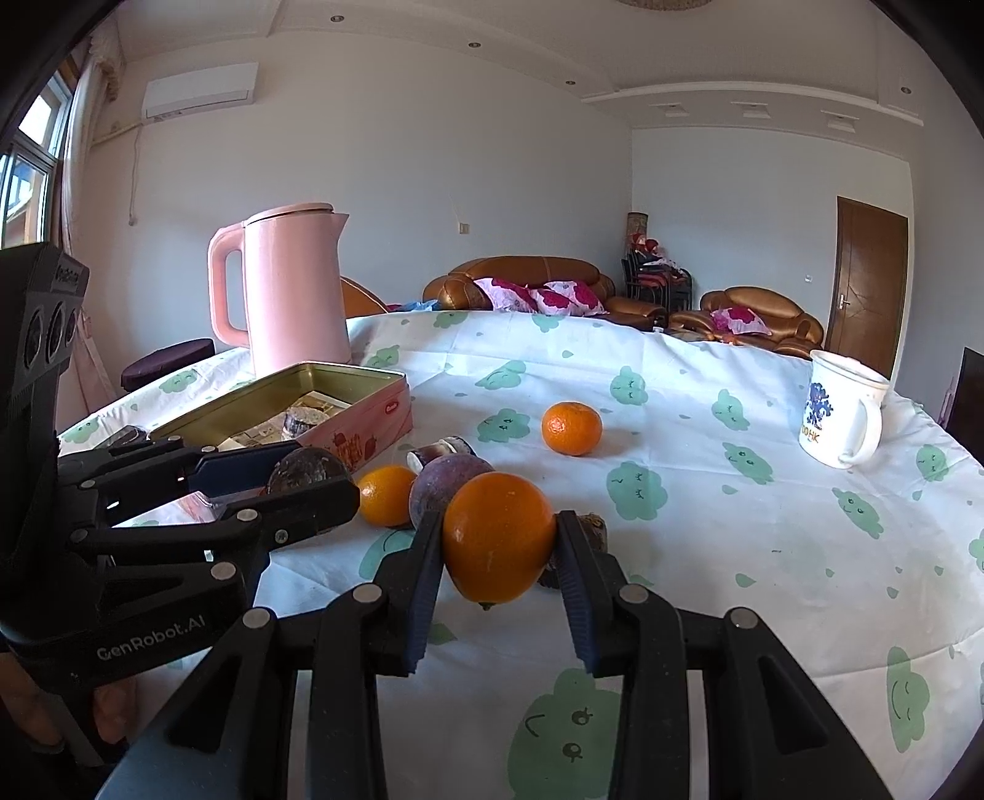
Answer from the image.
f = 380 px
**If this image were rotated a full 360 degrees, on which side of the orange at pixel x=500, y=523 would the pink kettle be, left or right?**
left

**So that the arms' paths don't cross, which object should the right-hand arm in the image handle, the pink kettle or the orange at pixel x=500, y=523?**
the orange

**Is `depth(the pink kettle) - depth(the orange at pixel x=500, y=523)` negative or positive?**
positive

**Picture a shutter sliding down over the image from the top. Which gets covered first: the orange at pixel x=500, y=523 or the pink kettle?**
the pink kettle

